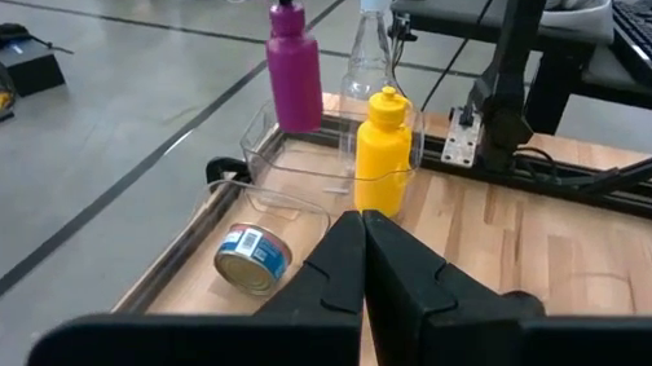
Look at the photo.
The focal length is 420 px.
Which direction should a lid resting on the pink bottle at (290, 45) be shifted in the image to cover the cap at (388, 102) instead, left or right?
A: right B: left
A
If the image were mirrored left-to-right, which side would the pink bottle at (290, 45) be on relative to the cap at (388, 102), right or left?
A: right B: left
A
